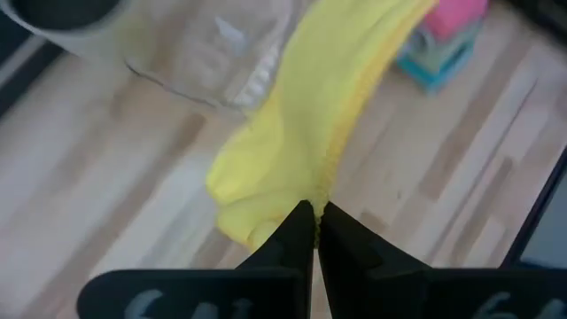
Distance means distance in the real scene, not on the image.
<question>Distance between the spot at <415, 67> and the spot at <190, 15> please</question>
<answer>~35.6 cm.</answer>
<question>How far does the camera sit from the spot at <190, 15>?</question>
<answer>~43.7 cm.</answer>
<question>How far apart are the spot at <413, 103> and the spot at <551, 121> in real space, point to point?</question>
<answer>~25.1 cm.</answer>
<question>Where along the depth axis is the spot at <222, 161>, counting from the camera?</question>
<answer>~20.7 cm.</answer>
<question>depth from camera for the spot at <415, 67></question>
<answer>~44.1 cm.</answer>
